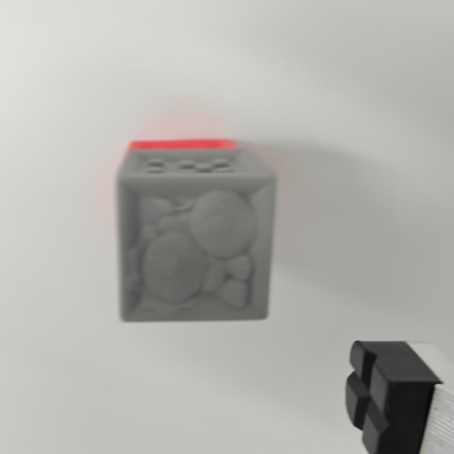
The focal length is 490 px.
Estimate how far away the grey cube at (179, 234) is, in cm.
17.0
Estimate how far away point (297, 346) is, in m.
0.298
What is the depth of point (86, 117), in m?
0.261
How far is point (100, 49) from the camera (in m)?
0.252
